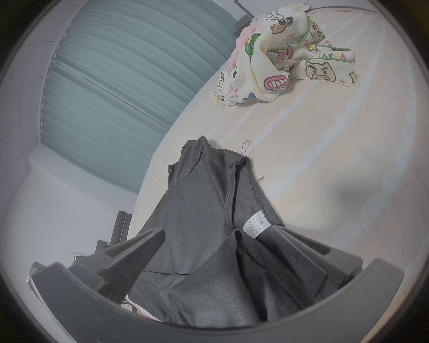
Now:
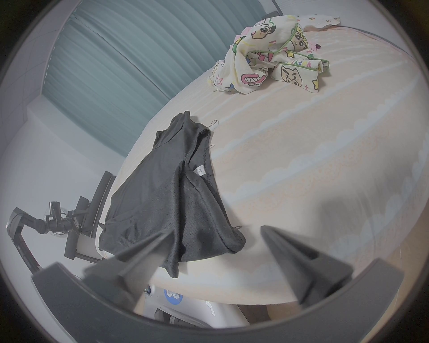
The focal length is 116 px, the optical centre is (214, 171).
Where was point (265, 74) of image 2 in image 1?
[289, 74]
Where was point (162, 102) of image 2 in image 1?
[161, 132]
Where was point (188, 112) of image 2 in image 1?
[204, 138]
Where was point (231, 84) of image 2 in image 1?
[251, 94]
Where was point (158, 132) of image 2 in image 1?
[170, 167]
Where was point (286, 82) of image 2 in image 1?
[313, 80]
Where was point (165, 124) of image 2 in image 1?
[173, 155]
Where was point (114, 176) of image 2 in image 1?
[129, 214]
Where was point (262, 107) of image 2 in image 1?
[306, 114]
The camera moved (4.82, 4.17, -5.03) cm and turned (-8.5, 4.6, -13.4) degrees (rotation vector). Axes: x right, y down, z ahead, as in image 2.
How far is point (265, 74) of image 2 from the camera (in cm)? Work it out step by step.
In image 1: (289, 74)
Lens distortion: too large to triangulate
Depth ≈ 16.9 cm
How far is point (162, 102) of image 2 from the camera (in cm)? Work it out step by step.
In image 1: (161, 132)
Lens distortion: too large to triangulate
Depth ≈ 140.8 cm
